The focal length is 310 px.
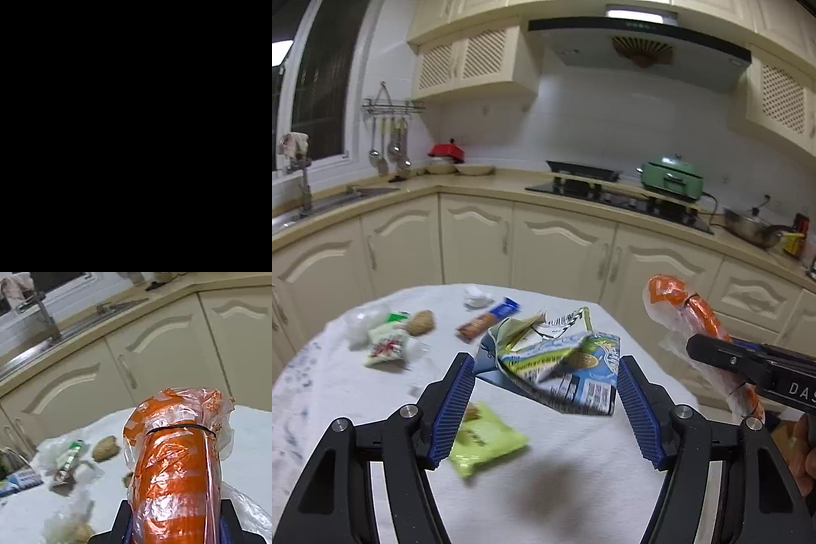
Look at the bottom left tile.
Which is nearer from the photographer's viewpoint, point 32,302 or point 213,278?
point 213,278

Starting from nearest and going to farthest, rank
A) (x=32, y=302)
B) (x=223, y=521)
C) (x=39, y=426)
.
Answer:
(x=223, y=521), (x=39, y=426), (x=32, y=302)

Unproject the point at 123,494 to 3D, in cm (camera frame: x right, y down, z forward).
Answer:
(-1.7, 10.8, 37.5)

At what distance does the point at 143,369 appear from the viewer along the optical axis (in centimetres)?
117.7

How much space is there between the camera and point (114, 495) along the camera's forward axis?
15.00 inches

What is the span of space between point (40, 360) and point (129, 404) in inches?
14.85

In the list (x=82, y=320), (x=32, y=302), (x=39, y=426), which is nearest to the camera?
(x=39, y=426)

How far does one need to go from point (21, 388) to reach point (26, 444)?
204 millimetres

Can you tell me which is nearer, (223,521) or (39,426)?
(223,521)

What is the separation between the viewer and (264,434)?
13.65 inches

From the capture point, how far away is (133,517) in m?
0.107

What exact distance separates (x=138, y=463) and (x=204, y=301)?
46.92 inches

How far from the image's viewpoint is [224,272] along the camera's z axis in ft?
3.887

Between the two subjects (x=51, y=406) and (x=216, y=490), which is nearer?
(x=216, y=490)

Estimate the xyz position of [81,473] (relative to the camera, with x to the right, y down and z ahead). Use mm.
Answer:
(-79, 93, 432)

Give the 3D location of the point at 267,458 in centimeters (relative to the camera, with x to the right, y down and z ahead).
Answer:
(14.3, 5.5, 31.3)

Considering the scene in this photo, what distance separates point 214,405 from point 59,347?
3.247ft

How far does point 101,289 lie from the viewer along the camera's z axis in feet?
5.375

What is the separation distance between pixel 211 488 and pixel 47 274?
1749 mm

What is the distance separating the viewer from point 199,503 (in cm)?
10.2

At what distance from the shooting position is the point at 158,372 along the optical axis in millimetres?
1207

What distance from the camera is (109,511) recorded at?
0.360 metres

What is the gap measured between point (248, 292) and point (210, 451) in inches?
39.38
